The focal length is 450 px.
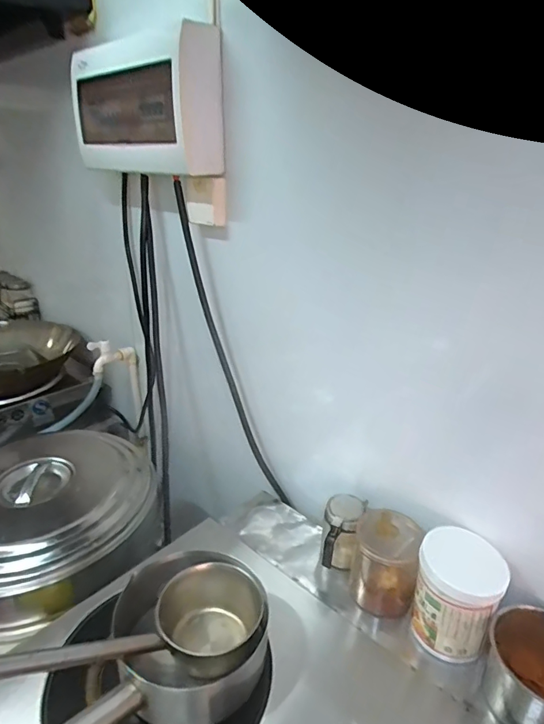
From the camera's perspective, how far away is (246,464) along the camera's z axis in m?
1.236

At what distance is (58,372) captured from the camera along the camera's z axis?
128.7cm

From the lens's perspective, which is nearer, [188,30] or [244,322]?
[188,30]

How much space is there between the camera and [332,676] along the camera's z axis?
2.644ft

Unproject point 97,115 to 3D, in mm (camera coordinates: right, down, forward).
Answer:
(-304, -430, 792)

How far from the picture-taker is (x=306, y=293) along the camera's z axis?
0.968 metres

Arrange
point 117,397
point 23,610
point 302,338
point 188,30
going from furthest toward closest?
point 117,397 → point 302,338 → point 23,610 → point 188,30

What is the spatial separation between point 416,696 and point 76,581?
1.866 feet

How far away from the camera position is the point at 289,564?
0.810 meters

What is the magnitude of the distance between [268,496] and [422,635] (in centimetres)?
39.2

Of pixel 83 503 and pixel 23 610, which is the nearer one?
pixel 23 610

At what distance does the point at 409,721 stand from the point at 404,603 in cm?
17.0

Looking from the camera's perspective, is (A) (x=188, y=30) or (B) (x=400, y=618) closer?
(A) (x=188, y=30)

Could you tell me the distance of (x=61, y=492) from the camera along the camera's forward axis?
2.852ft

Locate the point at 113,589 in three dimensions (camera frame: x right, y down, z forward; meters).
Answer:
(-0.254, 0.366, 0.729)

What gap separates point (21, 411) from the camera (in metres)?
1.181

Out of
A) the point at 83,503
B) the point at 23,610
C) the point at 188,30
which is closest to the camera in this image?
the point at 188,30

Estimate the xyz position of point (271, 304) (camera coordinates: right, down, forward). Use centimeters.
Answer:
(-0.2, -12.1, 95.7)

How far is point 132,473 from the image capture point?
0.919 meters

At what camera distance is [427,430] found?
1069 mm

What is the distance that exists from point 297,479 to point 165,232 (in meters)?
0.615

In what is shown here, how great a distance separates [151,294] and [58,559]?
530 mm

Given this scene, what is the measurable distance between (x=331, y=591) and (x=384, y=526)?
0.205m
